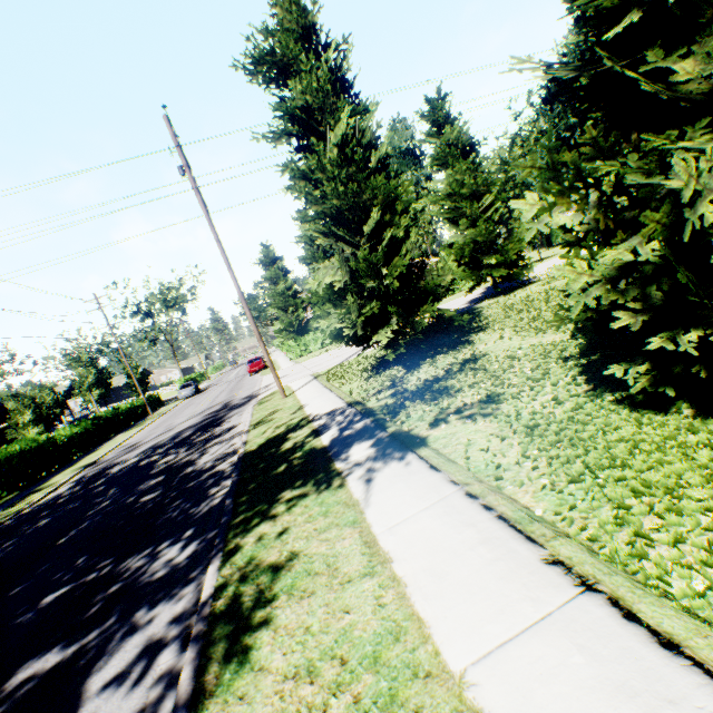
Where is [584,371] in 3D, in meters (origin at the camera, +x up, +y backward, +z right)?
(-0.27, -6.39, 4.09)

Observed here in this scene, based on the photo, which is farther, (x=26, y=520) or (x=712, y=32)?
(x=26, y=520)

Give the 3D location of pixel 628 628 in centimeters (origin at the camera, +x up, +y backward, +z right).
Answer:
(-170, -222, 170)

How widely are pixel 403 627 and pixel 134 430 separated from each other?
2935cm

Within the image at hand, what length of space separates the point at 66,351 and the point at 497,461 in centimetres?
4592

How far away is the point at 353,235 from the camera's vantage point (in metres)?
12.3

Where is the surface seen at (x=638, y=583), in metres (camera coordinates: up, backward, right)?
(-1.59, -2.51, 1.99)

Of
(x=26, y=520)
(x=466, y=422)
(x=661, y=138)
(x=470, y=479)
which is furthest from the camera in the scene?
(x=26, y=520)

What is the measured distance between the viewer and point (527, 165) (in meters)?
3.56

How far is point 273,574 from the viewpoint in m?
4.05

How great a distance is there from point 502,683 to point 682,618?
1155 mm

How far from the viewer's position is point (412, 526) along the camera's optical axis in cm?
396

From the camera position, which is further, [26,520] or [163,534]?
[26,520]

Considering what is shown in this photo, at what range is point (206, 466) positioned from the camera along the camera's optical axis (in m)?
9.95

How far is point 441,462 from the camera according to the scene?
16.5ft

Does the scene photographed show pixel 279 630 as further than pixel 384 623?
Yes

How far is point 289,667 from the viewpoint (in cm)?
284

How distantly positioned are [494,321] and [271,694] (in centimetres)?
1394

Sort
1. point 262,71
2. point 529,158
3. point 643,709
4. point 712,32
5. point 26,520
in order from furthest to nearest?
point 26,520 → point 262,71 → point 529,158 → point 712,32 → point 643,709

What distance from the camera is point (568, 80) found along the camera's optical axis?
157 inches

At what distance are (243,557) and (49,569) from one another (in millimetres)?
5327

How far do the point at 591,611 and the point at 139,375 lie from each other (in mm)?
51569

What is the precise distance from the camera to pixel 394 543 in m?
3.80
